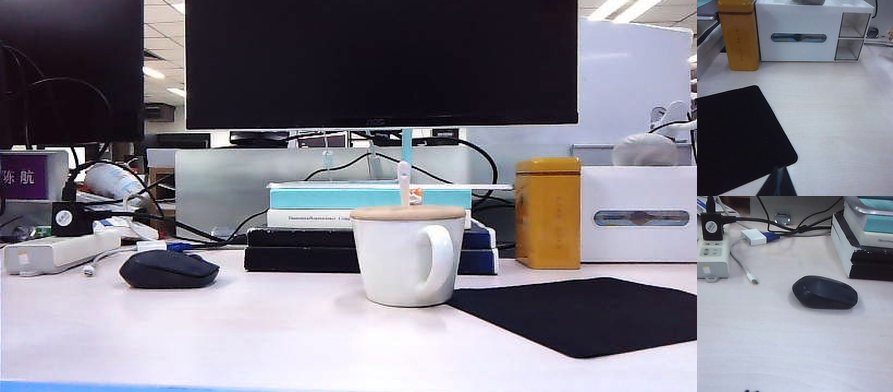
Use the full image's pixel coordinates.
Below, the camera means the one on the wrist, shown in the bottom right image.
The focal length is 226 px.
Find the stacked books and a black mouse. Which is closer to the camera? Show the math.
Stacked books: at (882, 258), depth ~ 40.0 cm
Black mouse: at (825, 292), depth ~ 32.1 cm
Depths: 32.1 < 40.0
Closer to the camera: black mouse
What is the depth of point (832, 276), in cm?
41.5
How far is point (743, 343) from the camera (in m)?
0.277
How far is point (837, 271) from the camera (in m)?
0.430
